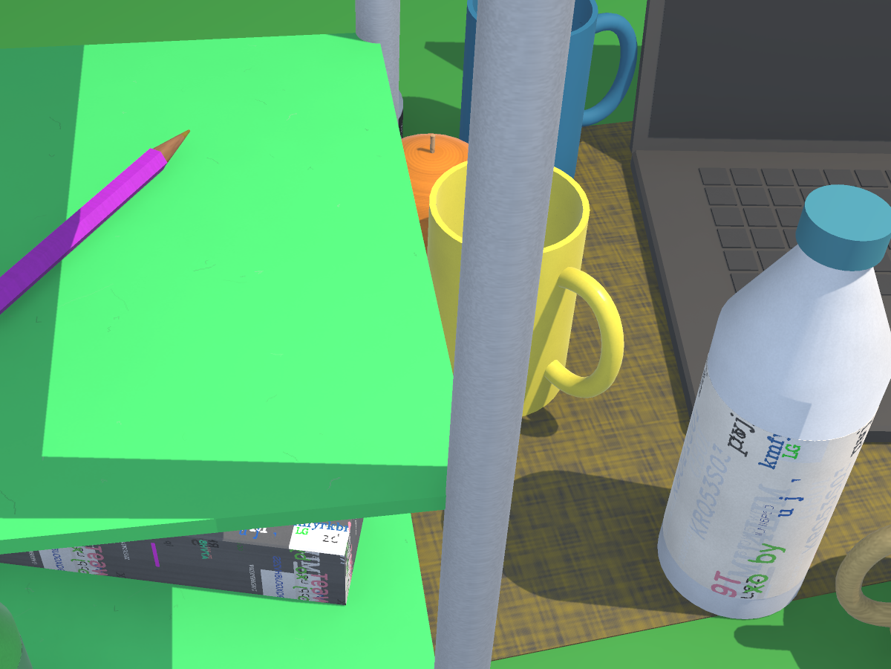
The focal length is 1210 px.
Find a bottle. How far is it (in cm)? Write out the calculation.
Pixel: (781, 412)
Endpoints: (702, 377), (870, 424)
Size in pixels = √((870 − 702)² + (424 − 377)²) = 174 px
True size ≈ 6.2 cm
Depth = focal length × true size ÷ size in pixels = 1210 × 6.2 ÷ 174 = 43.1 cm
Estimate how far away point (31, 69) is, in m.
0.489
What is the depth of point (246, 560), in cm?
49.3
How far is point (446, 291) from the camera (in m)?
0.551
